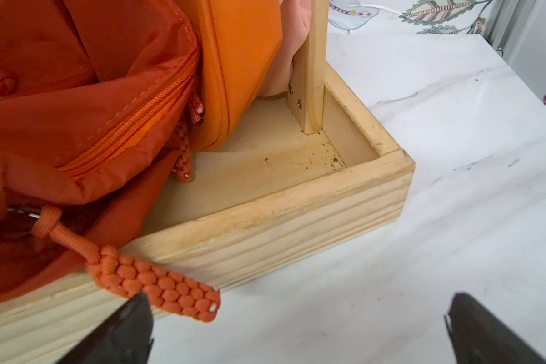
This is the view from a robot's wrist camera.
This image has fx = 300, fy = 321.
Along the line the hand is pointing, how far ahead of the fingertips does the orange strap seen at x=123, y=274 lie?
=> 2.4 centimetres.
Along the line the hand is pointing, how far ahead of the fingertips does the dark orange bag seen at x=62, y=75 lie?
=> 14.9 centimetres.
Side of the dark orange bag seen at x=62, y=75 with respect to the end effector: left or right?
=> Left.
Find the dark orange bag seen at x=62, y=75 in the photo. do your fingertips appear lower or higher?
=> Lower.
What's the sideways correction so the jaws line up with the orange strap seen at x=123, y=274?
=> Left 7.2 centimetres.
